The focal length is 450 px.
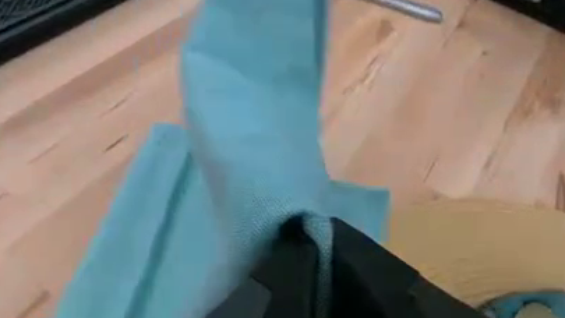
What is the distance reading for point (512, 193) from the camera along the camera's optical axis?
1.188ft

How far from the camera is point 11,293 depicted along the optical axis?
25.4 centimetres

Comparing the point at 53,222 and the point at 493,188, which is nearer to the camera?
the point at 53,222

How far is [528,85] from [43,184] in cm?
44.7

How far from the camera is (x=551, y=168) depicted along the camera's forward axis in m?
0.388

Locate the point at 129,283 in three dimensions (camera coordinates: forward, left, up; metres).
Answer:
(0.268, 0.092, -0.075)

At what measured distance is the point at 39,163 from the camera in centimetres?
31.1

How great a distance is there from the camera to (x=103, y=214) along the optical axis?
29.5 centimetres

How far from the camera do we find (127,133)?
0.340 m

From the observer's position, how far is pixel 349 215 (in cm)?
32.2

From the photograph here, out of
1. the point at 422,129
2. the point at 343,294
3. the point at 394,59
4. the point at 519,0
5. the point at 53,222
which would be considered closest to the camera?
the point at 343,294

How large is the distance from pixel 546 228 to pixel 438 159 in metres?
0.094

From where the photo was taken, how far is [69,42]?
391mm

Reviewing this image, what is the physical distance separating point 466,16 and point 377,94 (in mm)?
198

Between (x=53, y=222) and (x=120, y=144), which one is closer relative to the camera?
(x=53, y=222)

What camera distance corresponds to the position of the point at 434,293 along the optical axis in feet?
0.220

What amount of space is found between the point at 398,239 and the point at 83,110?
25.4 centimetres

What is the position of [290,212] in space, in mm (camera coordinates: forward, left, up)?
(98, -2, -12)

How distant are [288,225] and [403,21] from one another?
1.481 feet

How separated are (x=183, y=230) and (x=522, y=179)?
276 millimetres

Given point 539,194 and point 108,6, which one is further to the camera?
point 108,6

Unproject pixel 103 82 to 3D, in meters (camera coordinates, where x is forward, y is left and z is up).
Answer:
(0.368, 0.147, 0.062)

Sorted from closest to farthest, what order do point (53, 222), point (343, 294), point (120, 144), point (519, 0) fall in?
point (343, 294) < point (53, 222) < point (120, 144) < point (519, 0)
